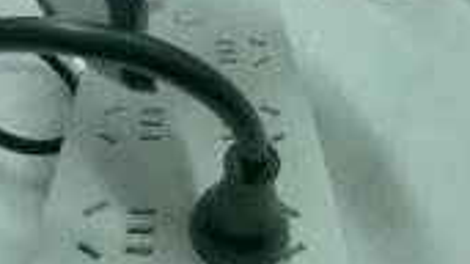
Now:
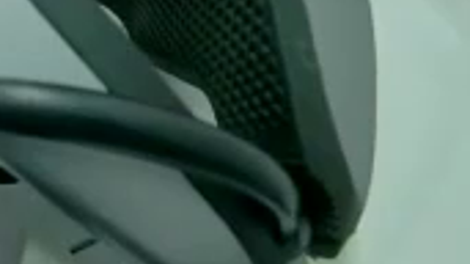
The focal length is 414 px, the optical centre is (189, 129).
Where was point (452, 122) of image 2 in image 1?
[407, 98]
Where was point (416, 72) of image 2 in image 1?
[374, 62]
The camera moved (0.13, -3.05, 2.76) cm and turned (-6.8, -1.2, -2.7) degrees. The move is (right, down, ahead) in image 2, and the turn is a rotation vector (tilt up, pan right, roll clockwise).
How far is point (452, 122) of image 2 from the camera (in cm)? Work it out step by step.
Match in image 1: (407, 98)
Lens distortion: too large to triangulate
Estimated depth ≈ 16.5 cm
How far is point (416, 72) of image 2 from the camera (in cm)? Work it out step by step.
Match in image 1: (374, 62)
Lens distortion: too large to triangulate
Estimated depth ≈ 18.2 cm
